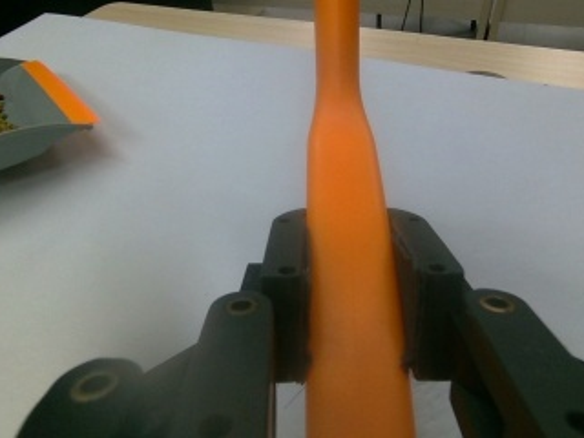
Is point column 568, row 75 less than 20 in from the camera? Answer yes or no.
Yes.
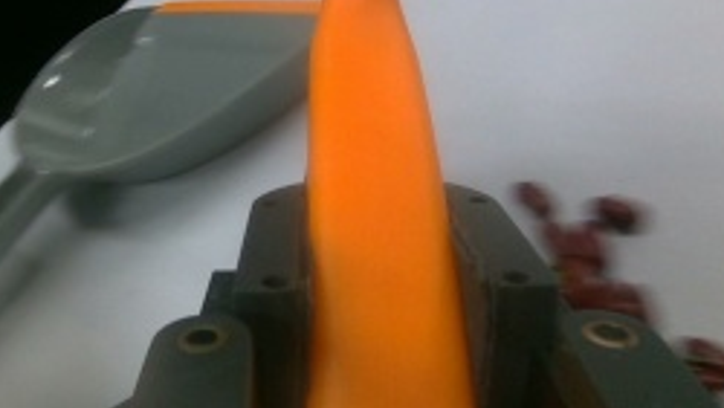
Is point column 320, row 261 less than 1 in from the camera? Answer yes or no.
No.
